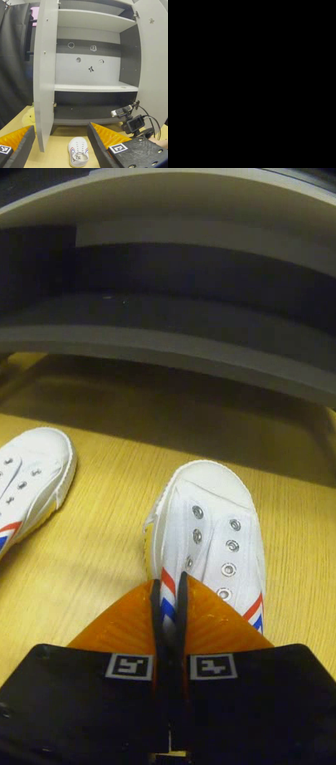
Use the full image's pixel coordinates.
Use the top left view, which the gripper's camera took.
- Is it point (122, 9) or point (147, 52) that's farther from the camera?
[A] point (122, 9)
[B] point (147, 52)
- A
- Give the depth of point (78, 137) relative to the camera.
[A] 258 millimetres
[B] 481 millimetres
- B
- How much distance lies between point (81, 111) and point (122, 9), point to point?
[A] 2890 millimetres
[B] 1606 millimetres
[C] 892 millimetres
- C
- Point (81, 111) vs point (66, 133): is the first one farther from the camera?
[A] Yes
[B] No
- A
- How far apart, point to point, are point (130, 12) and point (66, 133)?
[A] 990 millimetres
[B] 497 millimetres
[C] 1975 millimetres
[D] 249 millimetres
- A
